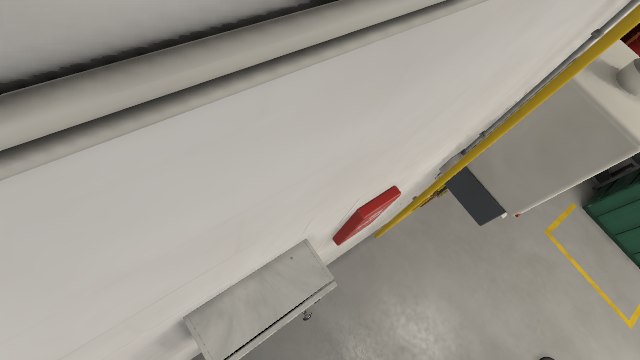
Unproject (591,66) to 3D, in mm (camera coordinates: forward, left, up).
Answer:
(1374, -1027, 429)

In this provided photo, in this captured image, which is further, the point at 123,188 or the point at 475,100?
the point at 475,100

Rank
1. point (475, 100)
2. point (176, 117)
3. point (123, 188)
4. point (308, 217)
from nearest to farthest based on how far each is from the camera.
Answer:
point (176, 117) < point (123, 188) < point (308, 217) < point (475, 100)

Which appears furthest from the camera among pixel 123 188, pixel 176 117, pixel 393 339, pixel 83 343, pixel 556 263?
pixel 556 263

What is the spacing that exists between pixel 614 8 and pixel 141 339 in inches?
56.69

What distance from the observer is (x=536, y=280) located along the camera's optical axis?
3.175m

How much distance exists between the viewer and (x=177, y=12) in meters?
0.171

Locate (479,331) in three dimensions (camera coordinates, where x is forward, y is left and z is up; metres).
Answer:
(2.827, -1.241, -1.179)

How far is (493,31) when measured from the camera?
49.5cm

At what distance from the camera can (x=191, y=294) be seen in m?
0.693

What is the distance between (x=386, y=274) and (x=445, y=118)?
7.353 ft

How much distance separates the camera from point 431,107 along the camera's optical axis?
2.089ft

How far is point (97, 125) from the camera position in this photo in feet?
0.592

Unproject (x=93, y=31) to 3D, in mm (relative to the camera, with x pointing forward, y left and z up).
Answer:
(153, 96, 63)

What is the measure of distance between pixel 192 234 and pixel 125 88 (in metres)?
0.295

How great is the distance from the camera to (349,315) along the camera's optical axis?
8.610 ft

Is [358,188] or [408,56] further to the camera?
[358,188]

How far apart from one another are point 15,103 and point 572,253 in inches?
164.38

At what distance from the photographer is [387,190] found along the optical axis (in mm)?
1200

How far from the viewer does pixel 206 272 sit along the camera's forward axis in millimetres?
622

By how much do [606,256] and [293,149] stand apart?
4242 mm

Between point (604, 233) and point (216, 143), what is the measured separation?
4.479 meters

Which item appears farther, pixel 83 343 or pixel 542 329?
pixel 542 329
